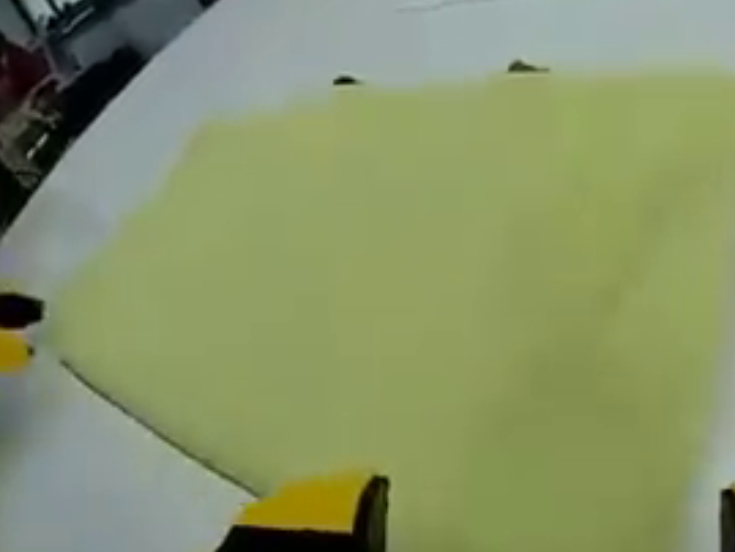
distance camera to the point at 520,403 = 6.4 inches
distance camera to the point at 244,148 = 13.8 inches
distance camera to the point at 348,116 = 12.4 inches
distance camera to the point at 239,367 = 9.1 inches
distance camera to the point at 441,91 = 11.3 inches
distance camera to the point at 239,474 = 7.8 inches
